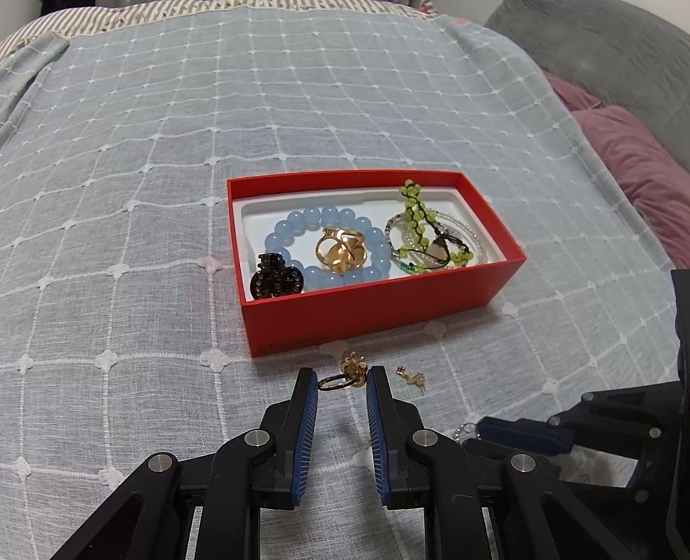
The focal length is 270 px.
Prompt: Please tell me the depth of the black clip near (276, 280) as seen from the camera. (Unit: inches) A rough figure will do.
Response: 6 inches

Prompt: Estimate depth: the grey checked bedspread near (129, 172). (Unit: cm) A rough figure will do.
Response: 26 centimeters

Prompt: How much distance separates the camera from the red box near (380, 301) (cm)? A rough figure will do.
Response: 17 centimeters

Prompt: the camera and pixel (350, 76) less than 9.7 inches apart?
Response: nope

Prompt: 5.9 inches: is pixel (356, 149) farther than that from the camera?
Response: yep

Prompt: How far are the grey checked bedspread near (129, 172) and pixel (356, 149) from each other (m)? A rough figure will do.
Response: 0.26 meters

